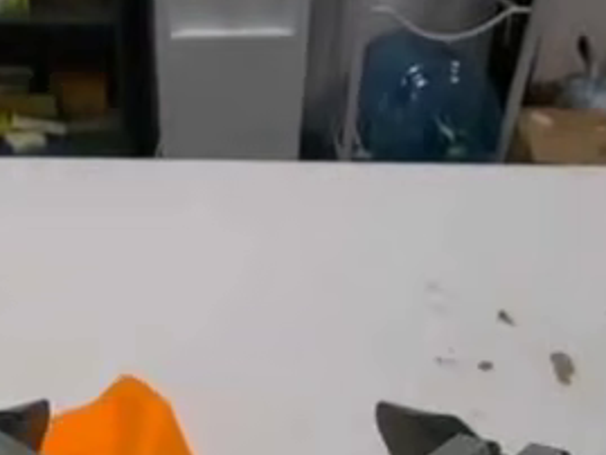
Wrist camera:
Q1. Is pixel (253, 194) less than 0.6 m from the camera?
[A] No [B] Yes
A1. B

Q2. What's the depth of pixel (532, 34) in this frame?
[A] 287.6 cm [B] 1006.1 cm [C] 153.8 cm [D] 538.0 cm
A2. C

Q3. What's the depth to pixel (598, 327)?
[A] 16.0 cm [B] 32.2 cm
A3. B

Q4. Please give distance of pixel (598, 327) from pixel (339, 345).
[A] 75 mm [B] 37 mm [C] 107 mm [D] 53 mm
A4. C

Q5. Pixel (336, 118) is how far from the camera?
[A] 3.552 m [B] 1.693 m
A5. B

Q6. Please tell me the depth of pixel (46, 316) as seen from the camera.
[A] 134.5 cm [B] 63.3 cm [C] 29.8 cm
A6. C

